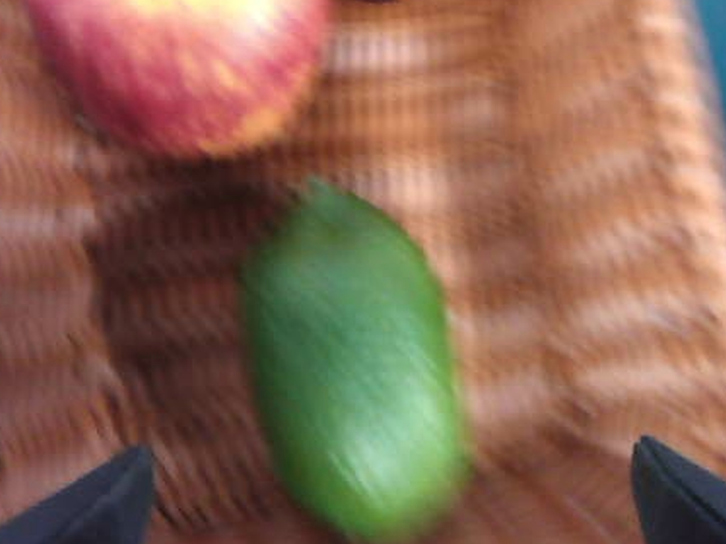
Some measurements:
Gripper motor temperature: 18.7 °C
Prompt: Point (354, 271) and point (218, 322): which one is nearer to the camera? Reply in plain English.
Response: Going with point (354, 271).

Prompt: What is the distance between the camera and point (305, 68)? Reply in plain English.
Response: Somewhere near 7.3in.

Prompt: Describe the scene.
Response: A shiny green, oval item that looks like an avocado lies on a brown woven surface, with a red and yellow round fruit partly in view at the top left. Dark gripper tips show at the lower left and right edges, and the picture is blurry.

Prompt: The avocado at (349, 371) vs point (284, 133), which is nearer the lens? Reply in plain English.
Response: Going with the avocado at (349, 371).

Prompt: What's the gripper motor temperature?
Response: The gripper motor temperature is 18.7 °C.

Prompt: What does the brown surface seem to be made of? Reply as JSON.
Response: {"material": "woven wicker"}

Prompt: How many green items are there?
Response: Just one

